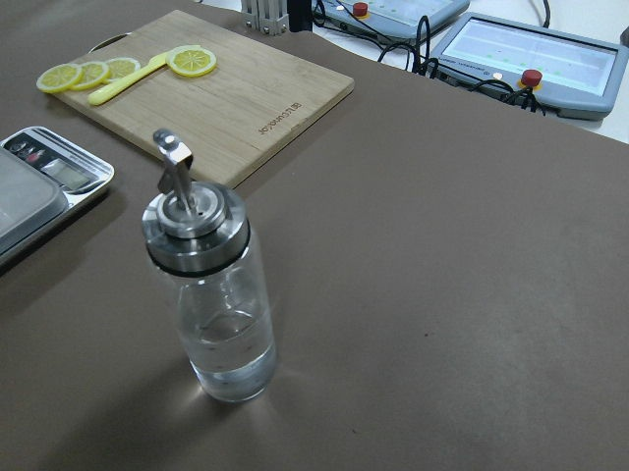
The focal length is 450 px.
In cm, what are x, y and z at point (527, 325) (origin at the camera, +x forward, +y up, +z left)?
(36.7, -7.4, -17.1)

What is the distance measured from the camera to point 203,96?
547mm

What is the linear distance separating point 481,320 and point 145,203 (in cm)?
33.3

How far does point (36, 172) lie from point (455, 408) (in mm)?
423

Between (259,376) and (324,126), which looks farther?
(324,126)

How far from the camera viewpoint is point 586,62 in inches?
29.64

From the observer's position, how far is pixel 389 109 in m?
0.554

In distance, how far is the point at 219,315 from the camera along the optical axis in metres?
0.246

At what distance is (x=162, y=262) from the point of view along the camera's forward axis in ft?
0.716

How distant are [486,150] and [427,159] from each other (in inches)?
2.71

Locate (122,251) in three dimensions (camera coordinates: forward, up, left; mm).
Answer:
(418, -16, 178)

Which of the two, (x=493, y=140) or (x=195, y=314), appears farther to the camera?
(x=493, y=140)

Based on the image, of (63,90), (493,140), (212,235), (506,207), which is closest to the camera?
(212,235)

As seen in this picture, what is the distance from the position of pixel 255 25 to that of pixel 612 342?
59.7cm

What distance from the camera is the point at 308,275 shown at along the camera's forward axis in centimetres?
40.0

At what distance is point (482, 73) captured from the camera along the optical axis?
737 millimetres

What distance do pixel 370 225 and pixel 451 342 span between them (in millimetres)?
134

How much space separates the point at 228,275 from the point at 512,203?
13.10 inches

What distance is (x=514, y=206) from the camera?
0.450 meters

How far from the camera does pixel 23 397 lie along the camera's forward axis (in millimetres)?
332

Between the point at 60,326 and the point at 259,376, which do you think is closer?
the point at 259,376

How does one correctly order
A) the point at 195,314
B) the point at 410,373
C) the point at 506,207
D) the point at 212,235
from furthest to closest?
the point at 506,207 → the point at 410,373 → the point at 195,314 → the point at 212,235

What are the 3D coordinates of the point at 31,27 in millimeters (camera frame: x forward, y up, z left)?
(698, 319, 438)
